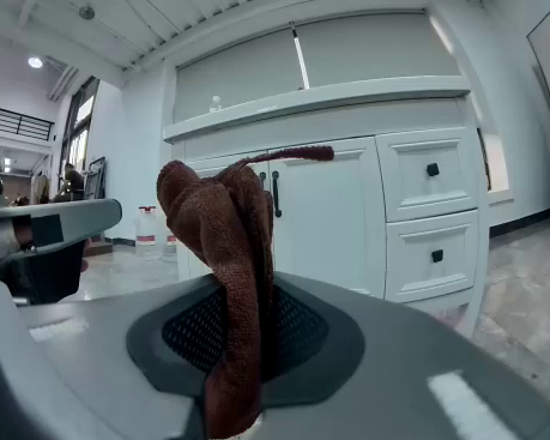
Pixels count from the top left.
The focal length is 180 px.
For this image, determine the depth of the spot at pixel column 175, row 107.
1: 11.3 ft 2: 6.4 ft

2

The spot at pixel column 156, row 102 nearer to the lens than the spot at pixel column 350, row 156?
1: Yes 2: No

2

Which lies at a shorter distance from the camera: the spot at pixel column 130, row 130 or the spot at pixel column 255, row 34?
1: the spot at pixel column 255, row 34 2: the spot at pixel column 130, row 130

1

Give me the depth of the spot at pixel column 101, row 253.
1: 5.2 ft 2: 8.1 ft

1

